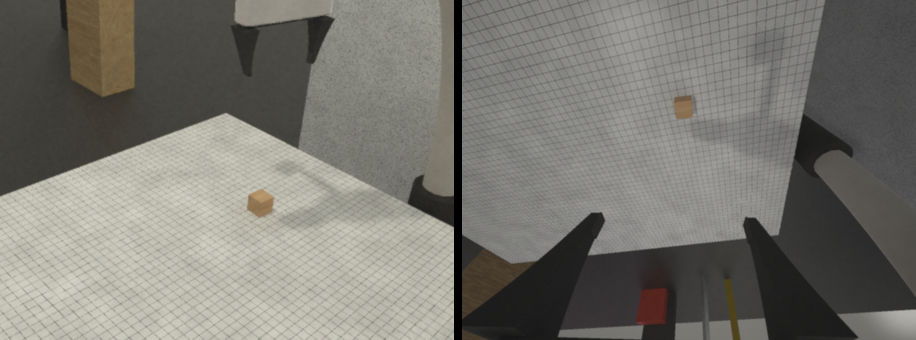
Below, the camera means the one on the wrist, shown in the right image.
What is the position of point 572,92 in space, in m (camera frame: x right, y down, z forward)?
(-0.199, -0.133, 0.306)

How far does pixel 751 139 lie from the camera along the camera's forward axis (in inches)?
14.14

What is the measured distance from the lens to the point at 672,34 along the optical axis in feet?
0.85

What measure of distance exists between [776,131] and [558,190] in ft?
1.72

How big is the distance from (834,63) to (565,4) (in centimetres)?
78.5

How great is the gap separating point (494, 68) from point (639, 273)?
2.45 m

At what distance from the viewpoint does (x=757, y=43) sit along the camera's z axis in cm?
26.4

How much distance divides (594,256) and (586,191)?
6.342ft

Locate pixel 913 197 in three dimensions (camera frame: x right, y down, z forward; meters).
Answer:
(0.554, 0.068, 0.432)

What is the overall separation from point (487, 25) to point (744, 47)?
14.46 inches

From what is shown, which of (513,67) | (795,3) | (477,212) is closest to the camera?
(795,3)

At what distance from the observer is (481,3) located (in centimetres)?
23.9

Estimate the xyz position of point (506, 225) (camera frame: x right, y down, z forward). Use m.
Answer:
(-0.543, 0.165, 0.532)

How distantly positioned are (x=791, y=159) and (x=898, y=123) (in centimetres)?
32.0

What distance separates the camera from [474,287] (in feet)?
4.02

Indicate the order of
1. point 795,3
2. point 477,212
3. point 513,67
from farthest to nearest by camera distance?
point 477,212 → point 513,67 → point 795,3

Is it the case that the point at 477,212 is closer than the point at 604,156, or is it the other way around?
the point at 604,156

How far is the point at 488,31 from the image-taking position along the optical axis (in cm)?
25.7

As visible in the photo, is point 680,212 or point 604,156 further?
point 680,212

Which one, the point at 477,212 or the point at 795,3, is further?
the point at 477,212

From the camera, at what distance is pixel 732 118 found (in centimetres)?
33.2

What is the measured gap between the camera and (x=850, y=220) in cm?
157.7

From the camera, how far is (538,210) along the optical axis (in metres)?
0.49
